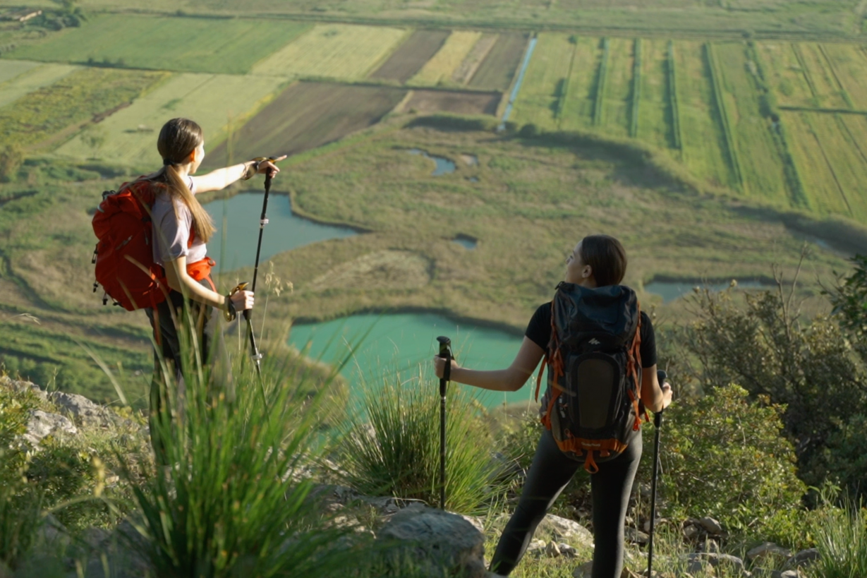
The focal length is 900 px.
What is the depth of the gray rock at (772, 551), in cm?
549.4
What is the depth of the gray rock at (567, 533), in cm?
520.3
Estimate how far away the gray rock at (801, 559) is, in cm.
525.0
